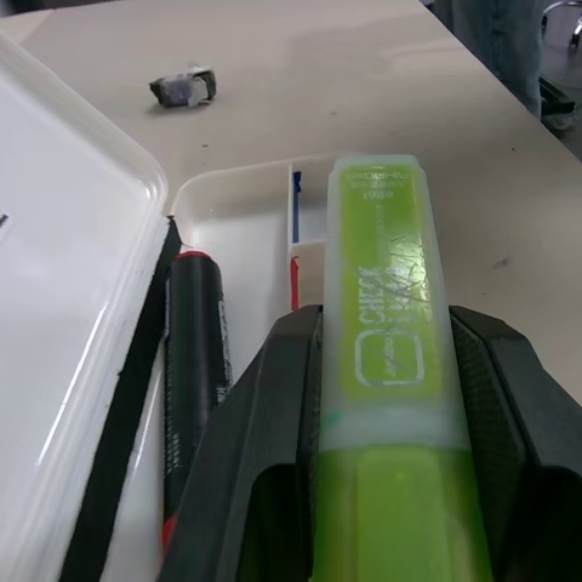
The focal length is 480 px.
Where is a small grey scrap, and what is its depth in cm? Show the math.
Position in the image: (181, 87)
Endpoints: (156, 98), (215, 81)
Size in the image = √((215 - 156)² + (98 - 81)²) = 61 px
True size ≈ 3.8 cm
Depth = focal length · true size / size in the image = 480 · 3.8 / 61 = 29.9 cm
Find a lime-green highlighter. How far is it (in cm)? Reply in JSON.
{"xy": [383, 317], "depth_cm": 9.6}
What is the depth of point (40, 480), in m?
0.10
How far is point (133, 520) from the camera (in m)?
0.12
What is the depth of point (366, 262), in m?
0.11
